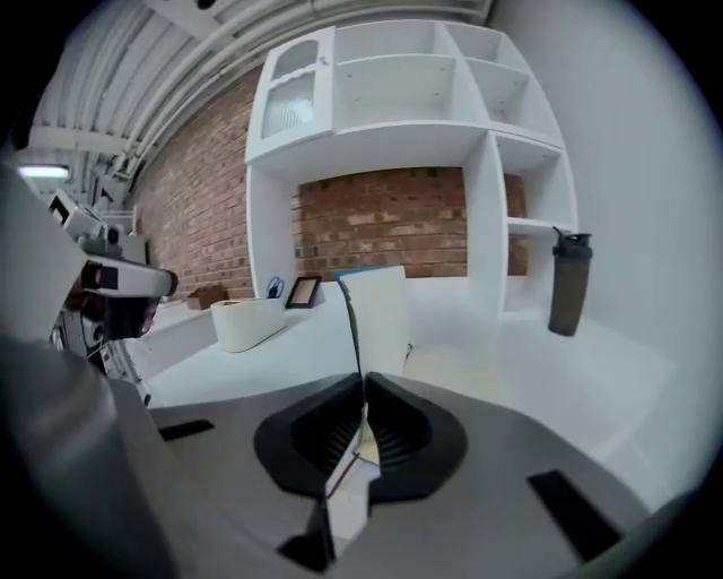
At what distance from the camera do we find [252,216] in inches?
17.46

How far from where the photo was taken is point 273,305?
0.392m

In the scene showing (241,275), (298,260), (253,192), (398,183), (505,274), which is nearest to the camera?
(505,274)

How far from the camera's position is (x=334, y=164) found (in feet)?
1.657

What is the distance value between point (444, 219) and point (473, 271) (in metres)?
0.245

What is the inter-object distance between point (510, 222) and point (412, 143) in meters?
0.344

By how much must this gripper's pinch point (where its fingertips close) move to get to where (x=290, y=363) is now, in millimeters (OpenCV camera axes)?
(-123, 75, 163)

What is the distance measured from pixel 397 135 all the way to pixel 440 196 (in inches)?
12.69

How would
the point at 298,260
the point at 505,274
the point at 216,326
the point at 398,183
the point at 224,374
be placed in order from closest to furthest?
1. the point at 224,374
2. the point at 216,326
3. the point at 505,274
4. the point at 398,183
5. the point at 298,260

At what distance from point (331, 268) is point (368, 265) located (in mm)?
168

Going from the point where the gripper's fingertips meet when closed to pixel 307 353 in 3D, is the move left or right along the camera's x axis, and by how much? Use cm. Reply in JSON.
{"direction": "left", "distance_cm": 10.2}

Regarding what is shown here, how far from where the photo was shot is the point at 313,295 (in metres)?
0.626

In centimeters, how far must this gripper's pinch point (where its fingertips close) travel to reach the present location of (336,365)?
17.4

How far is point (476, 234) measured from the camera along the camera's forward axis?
1.577ft

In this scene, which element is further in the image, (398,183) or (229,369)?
(398,183)

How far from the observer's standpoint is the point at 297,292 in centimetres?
65.1

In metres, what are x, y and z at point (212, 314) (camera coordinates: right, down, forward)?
(-0.324, 0.053, 0.289)

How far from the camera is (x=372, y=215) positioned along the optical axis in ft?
2.181

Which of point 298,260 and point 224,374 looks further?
point 298,260

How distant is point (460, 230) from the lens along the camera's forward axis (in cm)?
61.2

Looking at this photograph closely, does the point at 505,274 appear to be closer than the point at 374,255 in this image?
Yes

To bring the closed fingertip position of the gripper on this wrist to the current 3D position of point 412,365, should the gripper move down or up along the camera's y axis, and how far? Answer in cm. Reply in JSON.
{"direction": "down", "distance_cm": 6.5}

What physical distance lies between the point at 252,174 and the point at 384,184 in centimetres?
48.6

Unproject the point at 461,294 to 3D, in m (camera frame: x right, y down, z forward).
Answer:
(0.358, 0.017, 0.586)

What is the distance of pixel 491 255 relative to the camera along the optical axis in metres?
0.397

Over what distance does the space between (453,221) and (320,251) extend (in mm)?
578

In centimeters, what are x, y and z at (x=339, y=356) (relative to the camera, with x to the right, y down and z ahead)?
(-4.6, 11.8, 28.7)
